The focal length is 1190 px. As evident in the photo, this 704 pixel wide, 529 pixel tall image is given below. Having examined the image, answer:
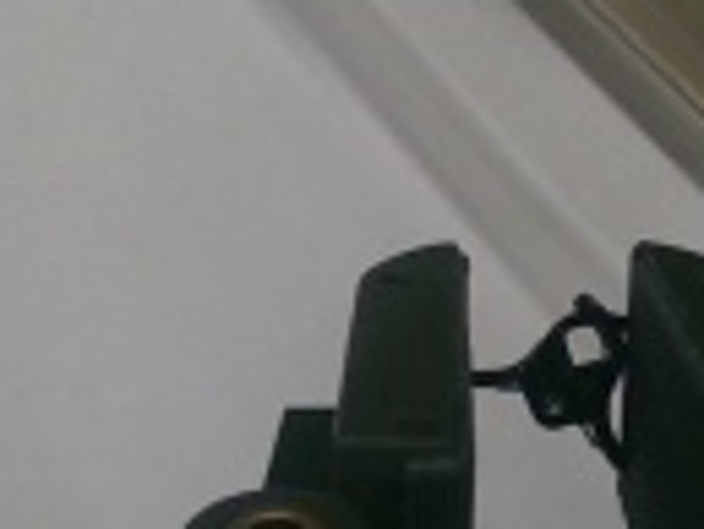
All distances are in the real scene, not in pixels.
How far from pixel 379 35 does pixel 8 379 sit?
10.4cm

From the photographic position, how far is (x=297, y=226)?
22.8 cm

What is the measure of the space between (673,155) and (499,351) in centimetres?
5.9

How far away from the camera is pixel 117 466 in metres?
0.203

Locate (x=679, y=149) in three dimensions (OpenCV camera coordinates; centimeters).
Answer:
(6.7, -2.3, 23.7)

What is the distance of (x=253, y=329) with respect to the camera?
0.216 metres

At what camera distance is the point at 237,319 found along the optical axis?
21.7cm

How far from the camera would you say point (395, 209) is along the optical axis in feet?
0.754

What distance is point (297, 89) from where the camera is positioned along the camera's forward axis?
244mm

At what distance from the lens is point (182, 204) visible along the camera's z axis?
0.754 ft

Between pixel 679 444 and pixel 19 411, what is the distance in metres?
0.148

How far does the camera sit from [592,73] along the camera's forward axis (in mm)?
247

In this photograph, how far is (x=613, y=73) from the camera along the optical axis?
247mm

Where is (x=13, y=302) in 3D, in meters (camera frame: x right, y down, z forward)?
(-0.061, 0.007, 0.219)

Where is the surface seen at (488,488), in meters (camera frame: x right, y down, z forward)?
(0.024, 0.038, 0.201)
